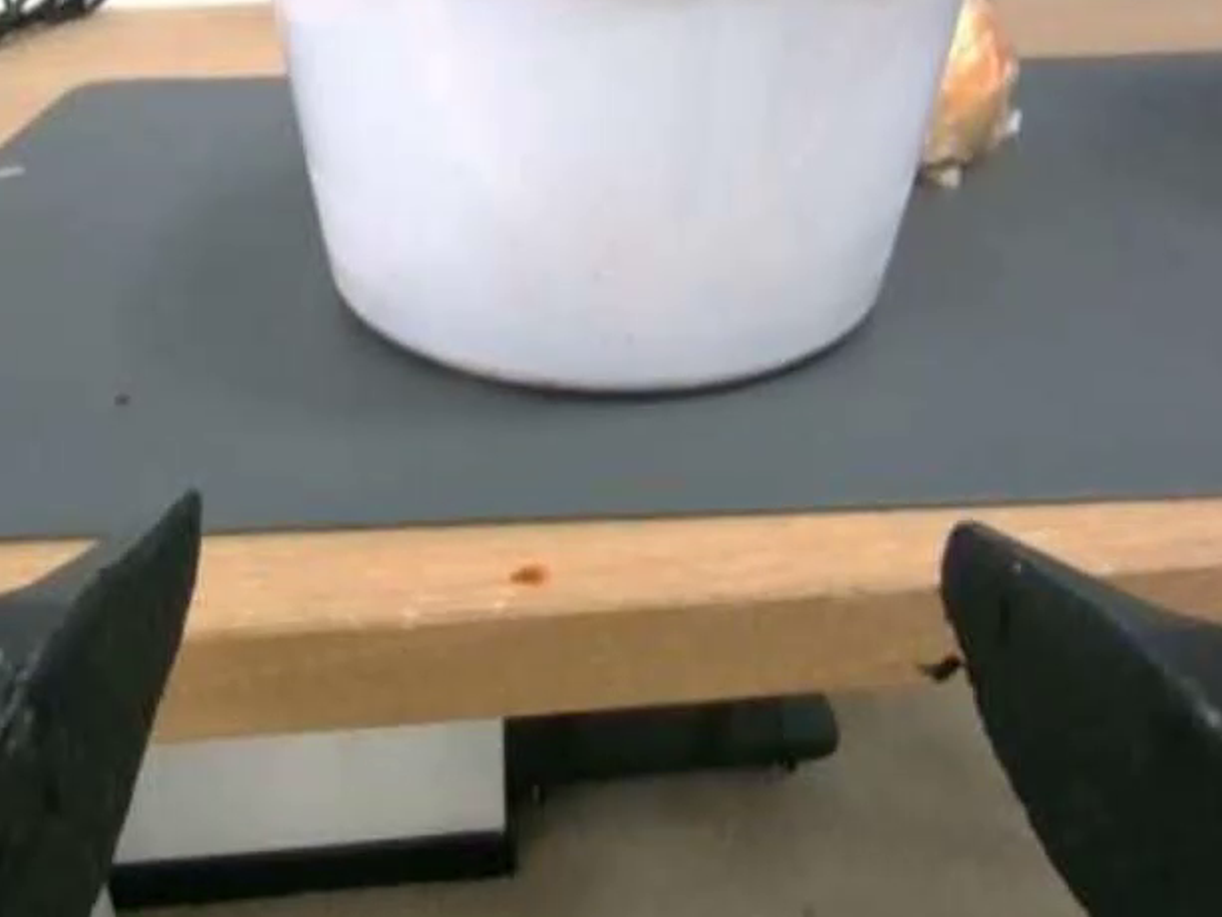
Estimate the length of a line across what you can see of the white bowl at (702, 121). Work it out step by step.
Physical span ≈ 17.0 cm
Edge pixels: (300, 121), (925, 121)
Span in the image = 925 - 300 = 625 px
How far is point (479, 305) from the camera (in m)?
0.257
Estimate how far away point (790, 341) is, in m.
0.275
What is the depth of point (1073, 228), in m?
0.364
